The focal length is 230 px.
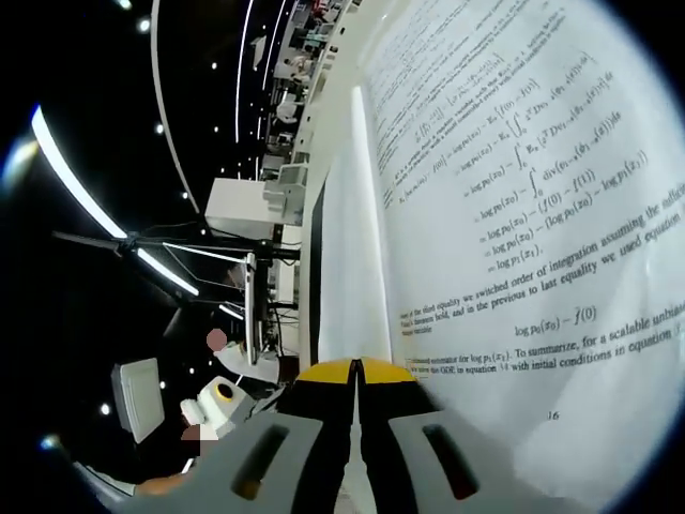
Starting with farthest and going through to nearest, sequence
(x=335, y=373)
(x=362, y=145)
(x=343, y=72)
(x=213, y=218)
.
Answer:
(x=213, y=218)
(x=343, y=72)
(x=362, y=145)
(x=335, y=373)

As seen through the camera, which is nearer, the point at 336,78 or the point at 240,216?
the point at 336,78

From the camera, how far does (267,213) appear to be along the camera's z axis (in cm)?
399.9

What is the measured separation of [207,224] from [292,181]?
2.36m

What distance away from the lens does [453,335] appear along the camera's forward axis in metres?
0.06

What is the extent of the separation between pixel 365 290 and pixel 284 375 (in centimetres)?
229.2

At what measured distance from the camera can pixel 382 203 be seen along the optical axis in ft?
0.39

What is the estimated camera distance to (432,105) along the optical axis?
77mm

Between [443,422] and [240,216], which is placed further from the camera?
[240,216]

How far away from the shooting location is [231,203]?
12.887 feet

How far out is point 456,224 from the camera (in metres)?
0.07

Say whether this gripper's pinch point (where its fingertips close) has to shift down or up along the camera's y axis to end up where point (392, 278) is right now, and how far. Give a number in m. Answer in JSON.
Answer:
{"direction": "up", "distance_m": 0.054}

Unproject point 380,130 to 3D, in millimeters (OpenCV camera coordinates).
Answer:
(18, -84, 126)

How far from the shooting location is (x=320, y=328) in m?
0.27

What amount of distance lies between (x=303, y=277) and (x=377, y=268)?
0.41 metres

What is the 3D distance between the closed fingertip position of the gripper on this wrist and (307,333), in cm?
28.4

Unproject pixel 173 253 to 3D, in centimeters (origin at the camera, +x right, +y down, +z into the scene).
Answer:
(-48.0, -2.4, 47.2)

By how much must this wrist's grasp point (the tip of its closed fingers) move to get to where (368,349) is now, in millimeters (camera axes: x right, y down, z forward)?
(6, -8, 5)

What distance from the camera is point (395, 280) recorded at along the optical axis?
10.2cm

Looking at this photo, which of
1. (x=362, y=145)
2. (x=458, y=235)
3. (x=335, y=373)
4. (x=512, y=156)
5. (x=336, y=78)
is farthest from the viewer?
(x=336, y=78)

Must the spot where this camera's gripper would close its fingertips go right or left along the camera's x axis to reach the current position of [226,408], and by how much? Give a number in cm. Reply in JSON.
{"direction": "left", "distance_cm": 14.9}

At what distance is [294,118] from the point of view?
3789 mm

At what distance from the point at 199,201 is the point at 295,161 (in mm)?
2371

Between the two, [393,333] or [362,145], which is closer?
[393,333]

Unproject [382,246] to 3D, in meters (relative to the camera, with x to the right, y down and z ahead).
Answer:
(0.016, -0.008, 0.116)

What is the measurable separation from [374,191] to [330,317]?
143mm

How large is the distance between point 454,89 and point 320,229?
0.963 ft
